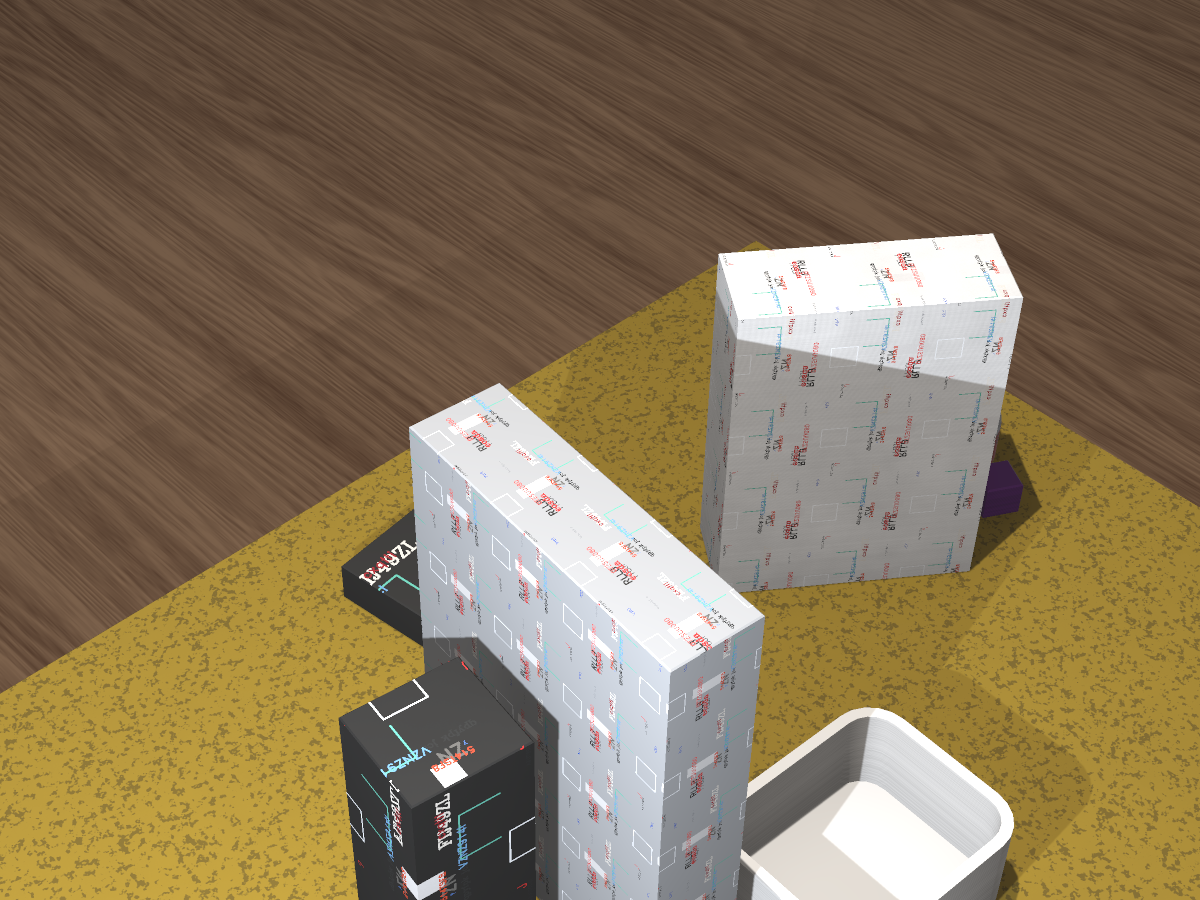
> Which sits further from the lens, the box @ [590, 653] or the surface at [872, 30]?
The surface at [872, 30]
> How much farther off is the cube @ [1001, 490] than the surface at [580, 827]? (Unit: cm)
Around 29.9 centimetres
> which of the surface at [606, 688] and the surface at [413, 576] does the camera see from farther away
The surface at [413, 576]
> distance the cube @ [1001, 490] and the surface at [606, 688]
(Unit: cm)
Around 47.6 centimetres
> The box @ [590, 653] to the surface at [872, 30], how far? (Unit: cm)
Around 263.4 centimetres
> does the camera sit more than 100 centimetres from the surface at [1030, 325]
Yes
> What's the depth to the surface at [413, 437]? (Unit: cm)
Around 98.9 centimetres
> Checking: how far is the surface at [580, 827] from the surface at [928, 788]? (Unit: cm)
Around 22.1 centimetres
